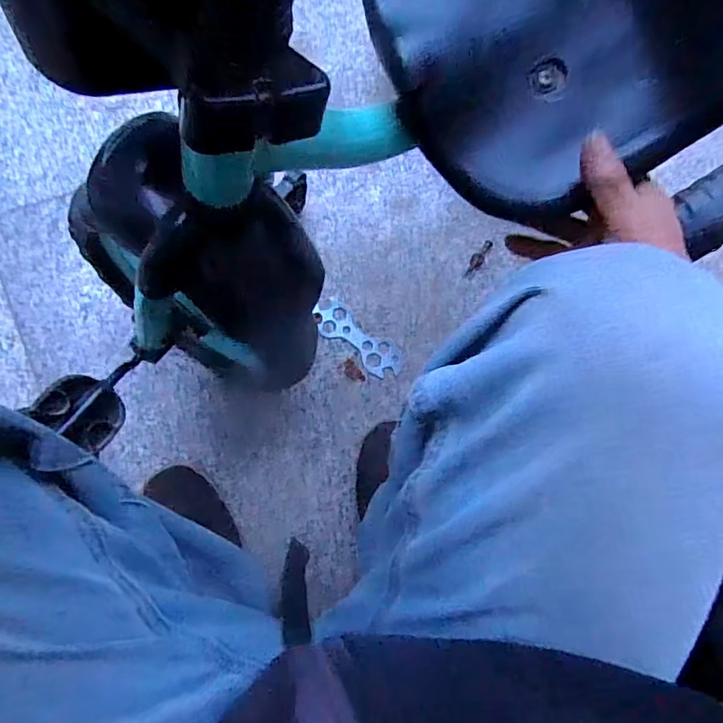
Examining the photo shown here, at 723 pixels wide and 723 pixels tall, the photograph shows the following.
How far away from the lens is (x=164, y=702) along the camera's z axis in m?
0.245

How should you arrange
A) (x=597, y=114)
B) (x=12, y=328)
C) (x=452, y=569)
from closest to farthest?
(x=452, y=569) → (x=597, y=114) → (x=12, y=328)

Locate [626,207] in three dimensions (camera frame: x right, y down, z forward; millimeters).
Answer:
(157, -92, 293)

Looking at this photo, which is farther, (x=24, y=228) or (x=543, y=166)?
(x=24, y=228)

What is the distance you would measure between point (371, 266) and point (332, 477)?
0.252m

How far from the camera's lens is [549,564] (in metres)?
0.203

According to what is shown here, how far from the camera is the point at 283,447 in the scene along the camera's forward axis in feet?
1.825

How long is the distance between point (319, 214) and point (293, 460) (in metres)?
0.291

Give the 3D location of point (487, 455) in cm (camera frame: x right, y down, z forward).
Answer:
(5.1, 3.8, 20.1)

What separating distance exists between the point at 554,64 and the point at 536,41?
1.9 cm

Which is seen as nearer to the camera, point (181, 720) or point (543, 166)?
point (181, 720)

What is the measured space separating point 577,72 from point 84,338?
0.518 metres

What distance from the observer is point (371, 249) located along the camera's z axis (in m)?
0.592

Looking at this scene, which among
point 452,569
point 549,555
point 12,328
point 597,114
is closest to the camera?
point 549,555

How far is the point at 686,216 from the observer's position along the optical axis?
45.7 centimetres

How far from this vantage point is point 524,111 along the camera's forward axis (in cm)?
33.0

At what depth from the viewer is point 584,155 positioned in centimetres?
29.5

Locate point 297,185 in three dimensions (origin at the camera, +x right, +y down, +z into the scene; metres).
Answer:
(-0.068, -0.188, 0.525)

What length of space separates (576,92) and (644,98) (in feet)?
0.132

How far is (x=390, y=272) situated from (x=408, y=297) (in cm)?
3.6

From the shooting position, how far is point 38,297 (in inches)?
20.96

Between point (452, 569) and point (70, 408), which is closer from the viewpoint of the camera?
point (452, 569)

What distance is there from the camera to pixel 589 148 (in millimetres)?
293
